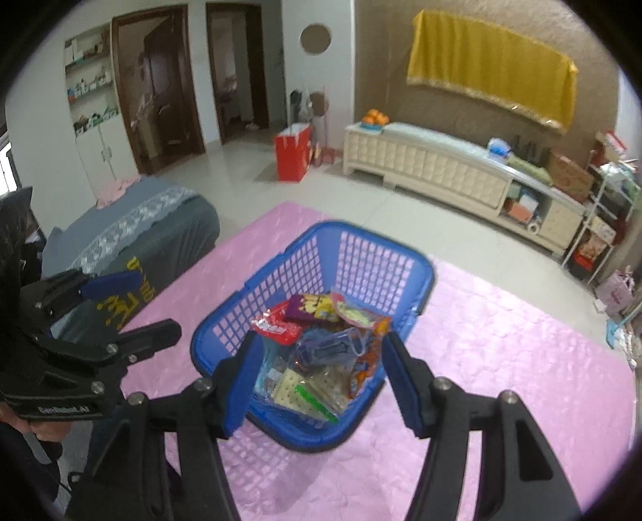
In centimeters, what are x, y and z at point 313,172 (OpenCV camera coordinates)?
(-7.0, -76.8, 176.9)

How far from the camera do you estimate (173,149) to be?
253.3 centimetres

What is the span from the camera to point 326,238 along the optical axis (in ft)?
1.148

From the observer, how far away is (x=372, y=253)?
337mm

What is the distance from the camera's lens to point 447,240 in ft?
3.919

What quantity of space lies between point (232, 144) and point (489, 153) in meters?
2.674

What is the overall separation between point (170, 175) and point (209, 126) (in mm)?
816

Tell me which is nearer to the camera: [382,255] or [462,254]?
[382,255]

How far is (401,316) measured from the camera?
0.343 m

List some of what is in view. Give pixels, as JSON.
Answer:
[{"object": "clear cracker pack", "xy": [309, 391]}]

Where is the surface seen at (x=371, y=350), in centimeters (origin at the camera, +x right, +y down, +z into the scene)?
(4.9, 7.8, 23.4)

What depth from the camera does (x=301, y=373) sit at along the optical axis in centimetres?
26.4

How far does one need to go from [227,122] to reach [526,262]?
431.5cm

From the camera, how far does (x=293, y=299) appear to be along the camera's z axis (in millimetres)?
327

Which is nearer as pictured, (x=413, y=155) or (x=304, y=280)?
(x=304, y=280)

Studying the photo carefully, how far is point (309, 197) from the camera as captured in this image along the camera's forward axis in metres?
1.496

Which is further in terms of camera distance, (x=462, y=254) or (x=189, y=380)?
(x=462, y=254)

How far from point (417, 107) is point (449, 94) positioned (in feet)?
0.888
